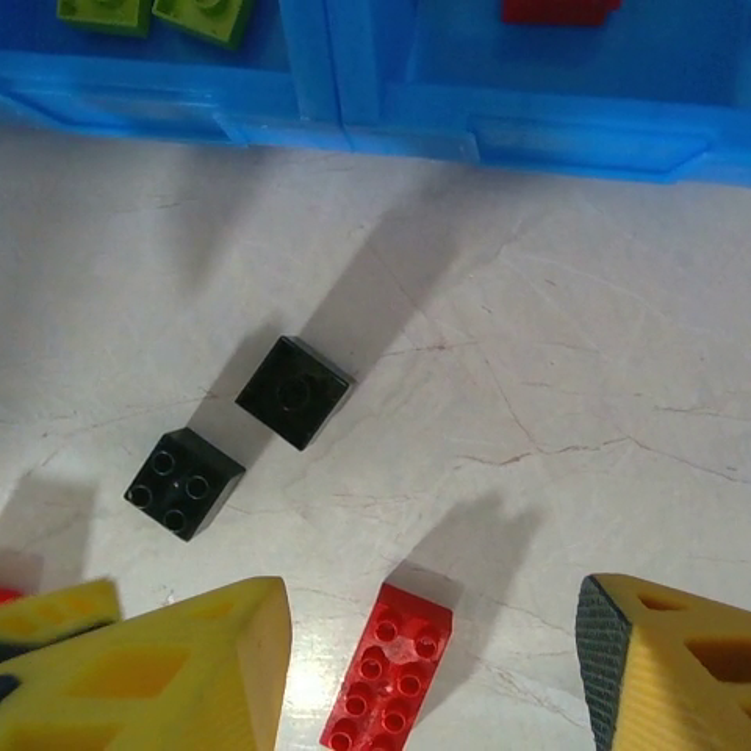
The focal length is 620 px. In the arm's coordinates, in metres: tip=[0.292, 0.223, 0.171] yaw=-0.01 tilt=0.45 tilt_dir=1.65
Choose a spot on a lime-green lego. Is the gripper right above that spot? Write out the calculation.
Lime-green lego: at (229, 27)
Spot straight below the gripper: (449, 462)
Offset right in the image ~ -0.081 m
Offset up in the image ~ 0.167 m
Image right, in the arm's axes = (cos(yaw), sin(yaw)) = (cos(-0.01), sin(-0.01)) = (1.000, -0.010)
Image up, in the arm's axes = (-sin(yaw), cos(yaw)) = (0.010, 1.000)
Move = offset right * image right + offset up * image up = -0.081 * (1.000, -0.010) + 0.167 * (0.010, 1.000) = (-0.079, 0.168) m
New position = tip + move = (0.292, 0.223) + (-0.079, 0.168) = (0.213, 0.391) m
Distance to move = sqrt((-0.079)**2 + 0.168**2) = 0.186 m
Lined up (within 0.02 m)? 0.186 >= 0.02, so no
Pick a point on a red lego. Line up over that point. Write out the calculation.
Red lego: at (409, 629)
Spot straight below the gripper: (449, 462)
Offset right in the image ~ -0.016 m
Offset up in the image ~ -0.062 m
Image right, in the arm's axes = (cos(yaw), sin(yaw)) = (cos(-0.01), sin(-0.01)) = (1.000, -0.010)
Image up, in the arm's axes = (-sin(yaw), cos(yaw)) = (0.010, 1.000)
Move = offset right * image right + offset up * image up = -0.016 * (1.000, -0.010) + (-0.062) * (0.010, 1.000) = (-0.017, -0.062) m
New position = tip + move = (0.292, 0.223) + (-0.017, -0.062) = (0.275, 0.161) m
Distance to move = sqrt((-0.017)**2 + (-0.062)**2) = 0.064 m
Lined up before the move (within 0.02 m)? 0.064 >= 0.02, so no
